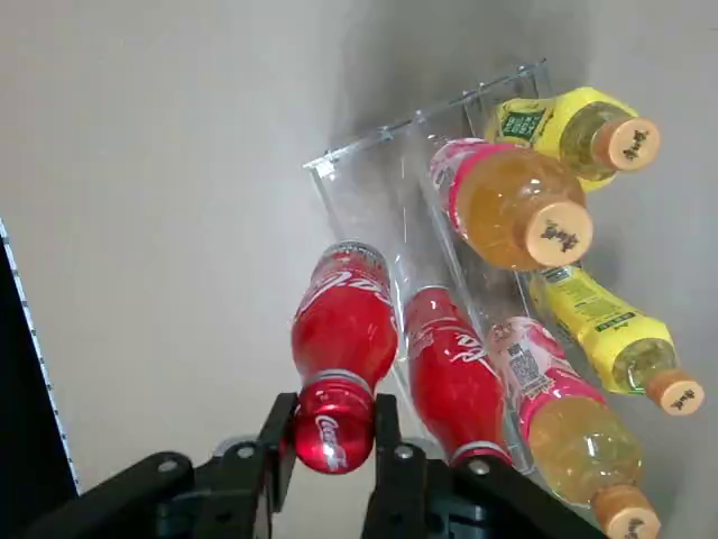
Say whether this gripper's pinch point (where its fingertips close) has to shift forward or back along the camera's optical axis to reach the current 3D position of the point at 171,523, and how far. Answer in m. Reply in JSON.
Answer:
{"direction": "back", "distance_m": 0.058}

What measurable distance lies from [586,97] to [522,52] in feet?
0.59

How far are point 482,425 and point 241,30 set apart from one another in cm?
42.1

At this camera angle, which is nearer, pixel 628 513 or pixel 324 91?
pixel 628 513

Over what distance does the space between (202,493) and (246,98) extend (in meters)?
0.44

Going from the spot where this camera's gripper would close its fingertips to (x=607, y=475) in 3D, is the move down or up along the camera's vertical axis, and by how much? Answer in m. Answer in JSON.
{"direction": "down", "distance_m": 0.071}

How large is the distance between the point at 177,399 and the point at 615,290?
0.56 meters

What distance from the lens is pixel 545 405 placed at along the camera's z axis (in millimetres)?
309

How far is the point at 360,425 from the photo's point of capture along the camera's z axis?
0.14 m

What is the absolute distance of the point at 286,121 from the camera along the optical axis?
0.46m

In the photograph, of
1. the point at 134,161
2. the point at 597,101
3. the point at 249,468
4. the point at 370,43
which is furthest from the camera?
the point at 134,161

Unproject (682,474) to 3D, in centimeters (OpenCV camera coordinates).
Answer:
(44.3, 27.3, 59.4)

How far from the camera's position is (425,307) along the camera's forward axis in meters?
0.32

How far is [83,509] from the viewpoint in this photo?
0.288 ft

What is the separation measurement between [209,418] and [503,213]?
0.51m

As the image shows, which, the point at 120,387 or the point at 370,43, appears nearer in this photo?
the point at 370,43

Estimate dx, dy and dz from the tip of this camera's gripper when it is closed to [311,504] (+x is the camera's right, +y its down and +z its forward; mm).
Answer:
(-64, 281, 472)

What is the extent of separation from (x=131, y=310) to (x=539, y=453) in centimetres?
47.5

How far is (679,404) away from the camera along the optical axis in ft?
0.98

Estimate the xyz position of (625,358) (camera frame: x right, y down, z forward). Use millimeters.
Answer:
(203, 64, 332)

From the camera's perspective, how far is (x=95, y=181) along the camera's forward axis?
0.48 meters

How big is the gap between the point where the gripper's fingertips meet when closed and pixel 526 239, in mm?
108

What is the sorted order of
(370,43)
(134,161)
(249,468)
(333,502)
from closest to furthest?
(249,468) → (370,43) → (134,161) → (333,502)

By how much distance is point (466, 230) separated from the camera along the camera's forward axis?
0.23m

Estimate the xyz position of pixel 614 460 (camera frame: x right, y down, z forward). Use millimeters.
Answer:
(160, 117, 273)

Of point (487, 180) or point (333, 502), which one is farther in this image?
point (333, 502)

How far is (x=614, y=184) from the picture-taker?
46.7 cm
